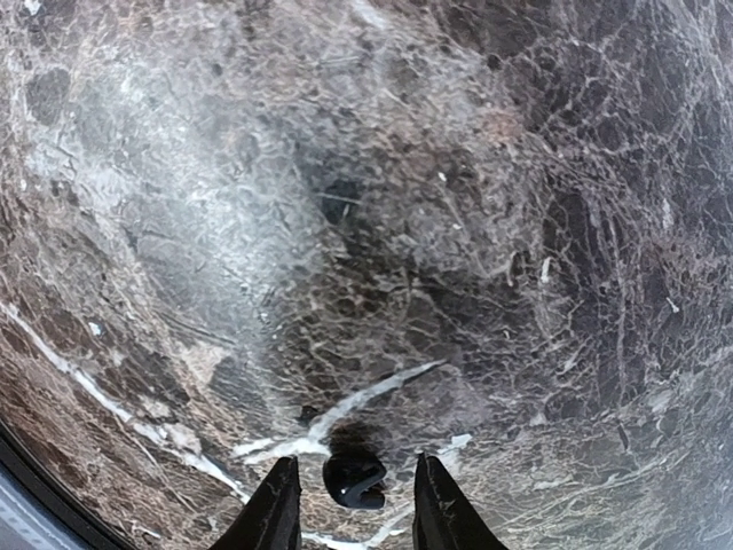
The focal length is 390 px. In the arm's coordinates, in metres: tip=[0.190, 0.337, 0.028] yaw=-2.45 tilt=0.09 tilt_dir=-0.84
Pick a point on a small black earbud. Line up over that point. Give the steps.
Small black earbud: at (355, 481)
Spot straight below the gripper: (357, 456)
Gap right in the picture ≈ 0.000 m
Gap up in the picture ≈ -0.006 m
Picture right, in the arm's axes = (cos(yaw), sin(yaw)) = (cos(-2.45), sin(-2.45)) = (-0.770, -0.638)
Picture up, in the arm's axes = (-sin(yaw), cos(yaw)) = (0.638, -0.770)
Move = gap right × picture right + gap up × picture up = 0.000 × (-0.770, -0.638) + (-0.006) × (0.638, -0.770) = (-0.004, 0.005) m
Target = tip + move = (0.190, 0.337) + (-0.004, 0.005) = (0.186, 0.342) m
Distance to move = √((-0.004)² + 0.005²) = 0.006 m
Lined up before the move (within 0.02 m)? 0.006 < 0.02, so yes
